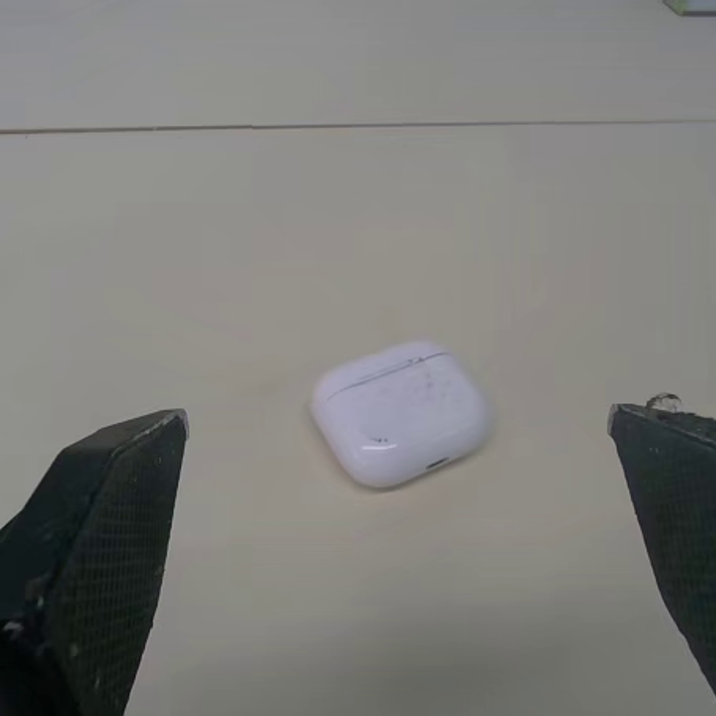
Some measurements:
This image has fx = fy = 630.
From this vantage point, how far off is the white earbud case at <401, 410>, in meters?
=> 0.192 meters
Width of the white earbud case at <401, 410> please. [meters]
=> 0.050 meters
